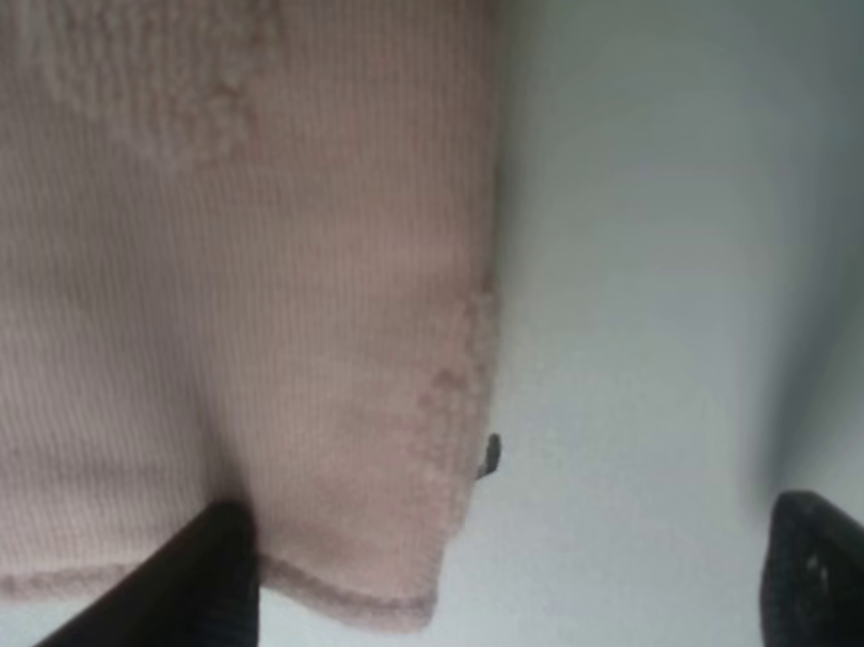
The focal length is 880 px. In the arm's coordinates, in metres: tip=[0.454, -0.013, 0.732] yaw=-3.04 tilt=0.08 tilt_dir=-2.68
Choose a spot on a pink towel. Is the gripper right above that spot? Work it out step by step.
Pink towel: pixel (248, 150)
Going straight down, the gripper lands at: (497, 534)
Offset right in the picture ≈ -0.029 m
Offset up in the picture ≈ 0.055 m
Picture right, in the arm's axes = (cos(yaw), sin(yaw)) = (cos(-3.04), sin(-3.04)) = (-0.995, -0.101)
Picture up, in the arm's axes = (-sin(yaw), cos(yaw)) = (0.101, -0.995)
Move = offset right × picture right + offset up × picture up = -0.029 × (-0.995, -0.101) + 0.055 × (0.101, -0.995) = (0.034, -0.052) m
New position = tip + move = (0.454, -0.013) + (0.034, -0.052) = (0.488, -0.065) m
Length of the move = √(0.034² + (-0.052)²) = 0.062 m
Lined up (within 0.02 m)? 0.062 ≥ 0.02, so no
